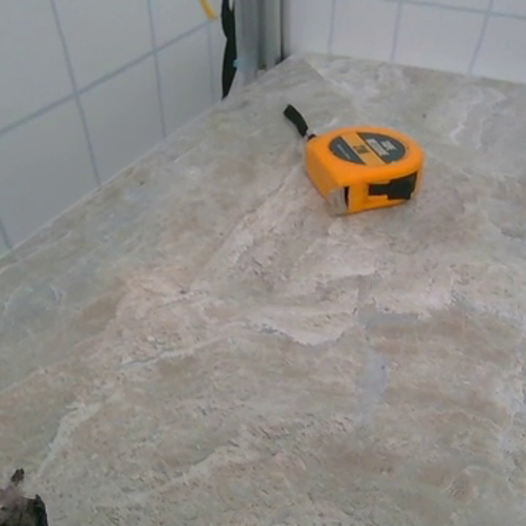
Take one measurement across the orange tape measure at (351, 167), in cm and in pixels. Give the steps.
Actual size ≈ 6.3 cm
Edge pixels: (304, 156), (418, 183)
Size in the image = √((418 − 304)² + (183 − 156)²) = 117 px
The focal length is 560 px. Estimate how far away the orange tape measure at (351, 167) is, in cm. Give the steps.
Depth = focal length × actual size / size in the image = 560 × 6.3 / 117 = 30.2 cm
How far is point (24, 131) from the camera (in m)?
0.315
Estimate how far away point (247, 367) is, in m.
0.205
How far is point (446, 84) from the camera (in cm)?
42.8
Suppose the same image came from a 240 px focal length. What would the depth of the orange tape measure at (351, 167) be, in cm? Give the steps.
Depth = focal length × actual size / size in the image = 240 × 6.3 / 117 = 12.9 cm
